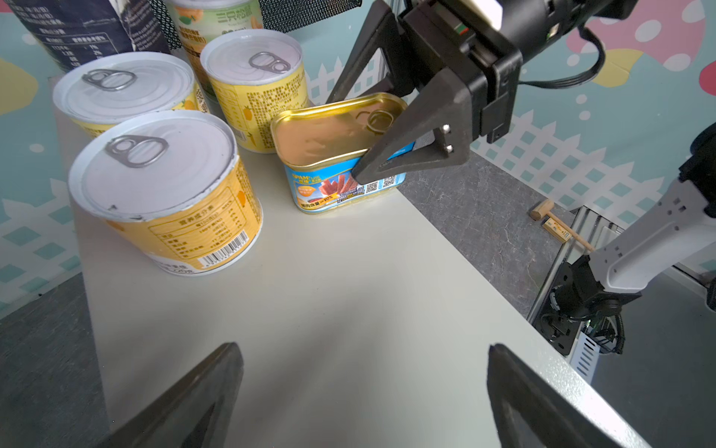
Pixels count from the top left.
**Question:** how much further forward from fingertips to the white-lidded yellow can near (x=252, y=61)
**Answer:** 159 millimeters more.

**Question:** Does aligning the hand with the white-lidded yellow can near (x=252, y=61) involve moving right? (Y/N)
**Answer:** N

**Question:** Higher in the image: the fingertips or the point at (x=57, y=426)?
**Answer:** The fingertips are higher in the image.

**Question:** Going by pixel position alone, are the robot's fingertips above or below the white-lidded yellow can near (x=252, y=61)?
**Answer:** The robot's fingertips appear below the white-lidded yellow can near (x=252, y=61) in the frame.

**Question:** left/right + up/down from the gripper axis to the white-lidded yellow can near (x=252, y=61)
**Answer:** It's 81 millimeters to the left and 101 millimeters up.

